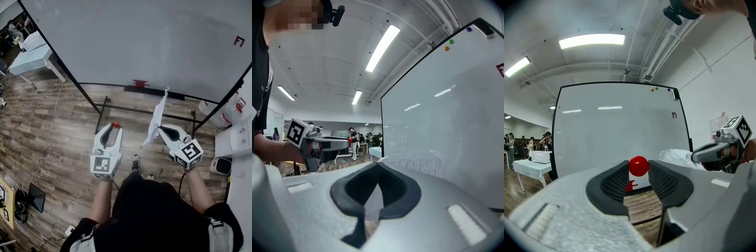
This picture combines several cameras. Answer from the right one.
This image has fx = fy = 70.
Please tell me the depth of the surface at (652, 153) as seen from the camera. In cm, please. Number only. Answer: 52.8
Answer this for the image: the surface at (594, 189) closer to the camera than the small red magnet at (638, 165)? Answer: yes
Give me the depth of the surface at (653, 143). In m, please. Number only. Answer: 0.544
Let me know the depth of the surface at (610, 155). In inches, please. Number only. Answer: 19.2
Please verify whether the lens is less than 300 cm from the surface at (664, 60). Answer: yes
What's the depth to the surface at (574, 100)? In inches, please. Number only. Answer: 20.8
